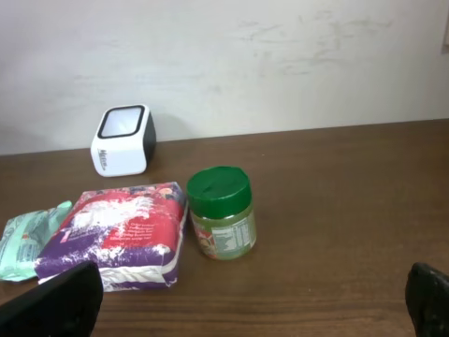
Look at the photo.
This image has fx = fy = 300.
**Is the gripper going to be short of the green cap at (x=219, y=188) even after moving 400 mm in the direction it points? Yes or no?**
no

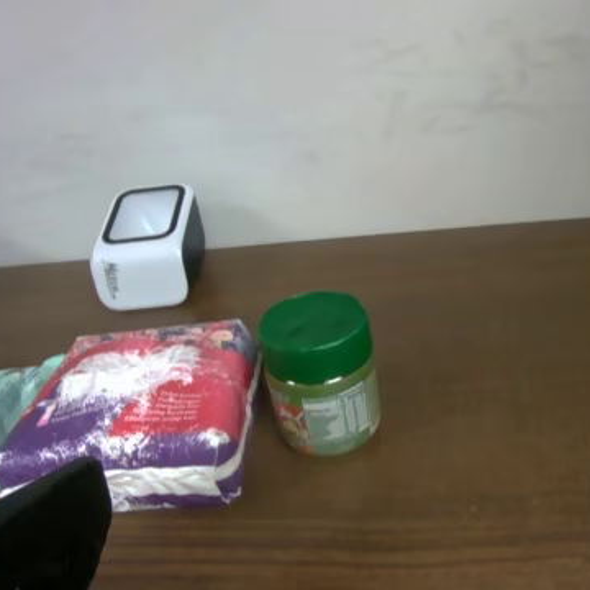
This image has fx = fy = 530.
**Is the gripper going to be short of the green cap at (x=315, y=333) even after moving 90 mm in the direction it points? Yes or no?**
yes

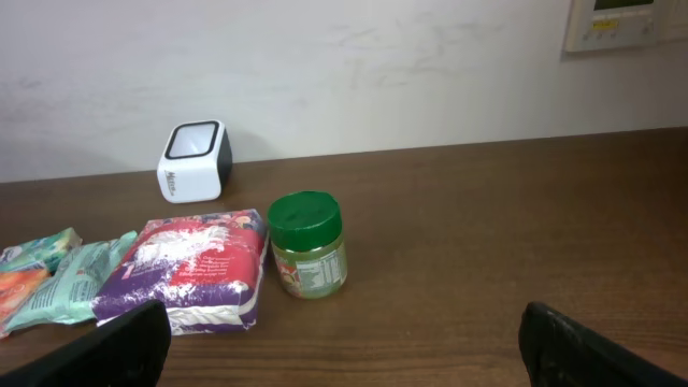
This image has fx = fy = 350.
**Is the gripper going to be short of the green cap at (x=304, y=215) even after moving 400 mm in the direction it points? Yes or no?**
no

